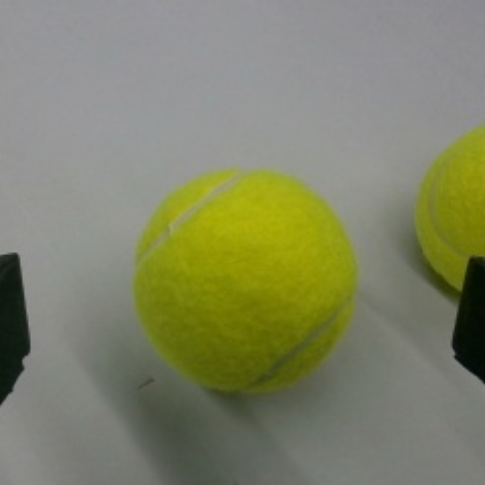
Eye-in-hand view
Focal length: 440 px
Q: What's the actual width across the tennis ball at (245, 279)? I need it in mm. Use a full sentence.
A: Side to side, the width of the tennis ball at (245, 279) is about 59 mm.
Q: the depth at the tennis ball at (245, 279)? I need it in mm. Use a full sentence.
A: The distance from the camera to the tennis ball at (245, 279) is 103 mm.
